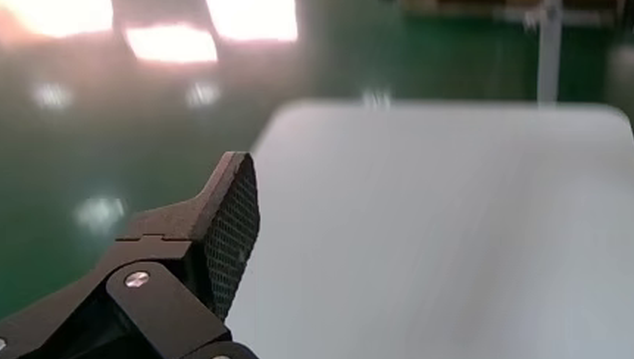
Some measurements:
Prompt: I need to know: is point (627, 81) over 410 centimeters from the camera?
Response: no

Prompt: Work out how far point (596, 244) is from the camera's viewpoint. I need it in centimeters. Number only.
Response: 73.0

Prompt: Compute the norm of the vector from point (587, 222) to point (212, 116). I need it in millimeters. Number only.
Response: 1763

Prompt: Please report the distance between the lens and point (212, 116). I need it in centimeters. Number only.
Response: 235.4

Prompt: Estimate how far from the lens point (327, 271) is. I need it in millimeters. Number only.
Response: 737

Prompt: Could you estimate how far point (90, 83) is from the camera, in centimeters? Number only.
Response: 261.2

